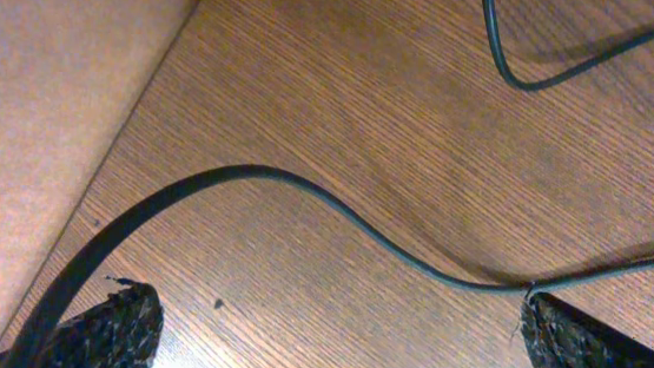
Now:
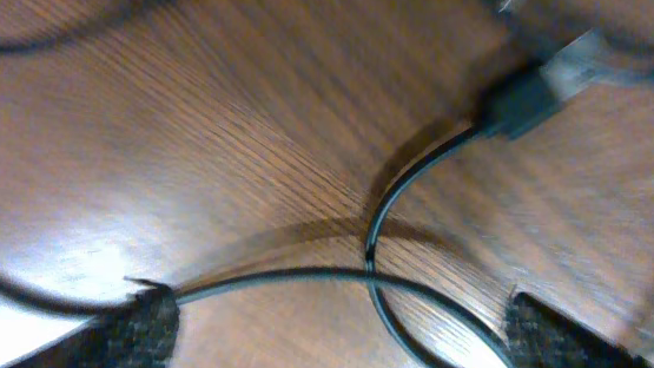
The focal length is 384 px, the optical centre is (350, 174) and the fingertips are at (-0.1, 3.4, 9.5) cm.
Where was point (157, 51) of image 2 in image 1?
[593, 93]
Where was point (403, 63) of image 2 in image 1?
out of view
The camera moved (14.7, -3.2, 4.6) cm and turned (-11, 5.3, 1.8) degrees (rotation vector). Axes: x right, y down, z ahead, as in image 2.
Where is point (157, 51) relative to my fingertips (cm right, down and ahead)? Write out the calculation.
In image 1: (593, 93)
Lens distortion: small
With the camera's turn undone = (593, 93) rotated by (11, -5.3, -1.8) degrees = (555, 11)
Parallax in x = 555 - 157 = 398 px
Pixels from centre = 555 - 350 = 205 px
Depth = (focal length * move right - pixels from centre * move ahead) / parallax = (384 * 14.7 - 205 * 4.6) / 398 = (5644.8 - 943) / 398 = 4701.8 / 398 = 11.8 cm
Right of the camera = (x - centre x) * depth / focal length = (157 - 350) * 11.8 / 384 = -5.9 cm
Down from the camera = (y - centre y) * depth / focal length = (51 - 174) * 11.8 / 384 = -3.8 cm
Offset = (right, down, depth) - fingertips = (-5.9, -3.8, 11.8) - (-0.1, 3.4, 9.5) = (-5.8, -7.2, 2.3) cm
Is that point where the fingertips would close? no
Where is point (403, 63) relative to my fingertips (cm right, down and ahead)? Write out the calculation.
In image 1: out of view, so can't triangulate
Depth by eye ~ 10.9 cm
Right of the camera = (x - centre x) * depth / focal length = (403 - 350) * 10.9 / 384 = 1.5 cm
Down from the camera = (y - centre y) * depth / focal length = (63 - 174) * 10.9 / 384 = -3.2 cm
Offset = (right, down, depth) - fingertips = (1.5, -3.2, 10.9) - (-0.1, 3.4, 9.5) = (1.6, -6.6, 1.4) cm
Is that point where the fingertips would close? no
